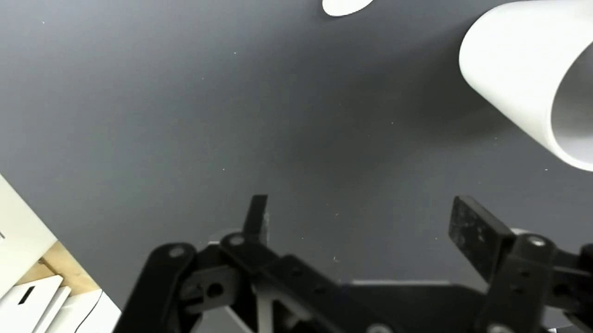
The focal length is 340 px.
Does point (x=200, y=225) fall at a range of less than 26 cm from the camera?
nope
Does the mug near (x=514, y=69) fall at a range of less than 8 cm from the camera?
nope
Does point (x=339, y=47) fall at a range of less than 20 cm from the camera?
nope
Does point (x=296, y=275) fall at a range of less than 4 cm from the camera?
nope
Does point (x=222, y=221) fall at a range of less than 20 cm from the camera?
nope
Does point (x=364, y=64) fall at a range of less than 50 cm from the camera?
yep
